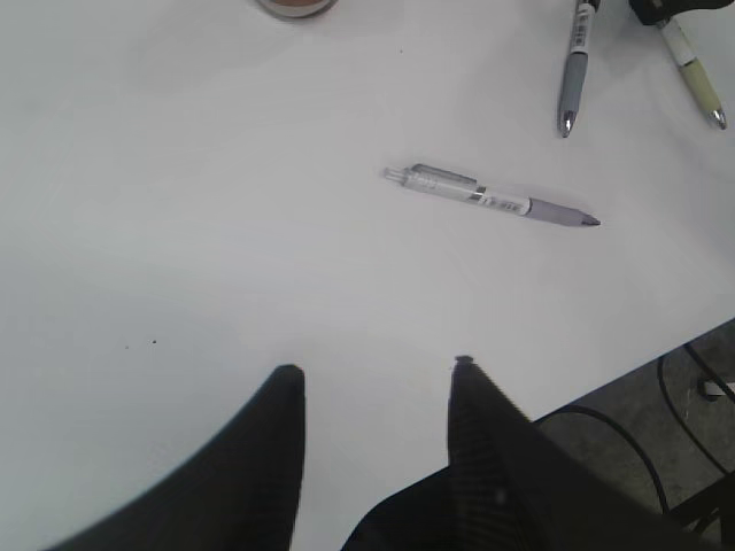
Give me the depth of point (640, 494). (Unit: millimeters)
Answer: 1249
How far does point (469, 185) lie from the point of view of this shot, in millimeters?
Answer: 338
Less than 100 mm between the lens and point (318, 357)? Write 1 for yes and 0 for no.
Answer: 0
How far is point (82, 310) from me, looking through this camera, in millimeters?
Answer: 279
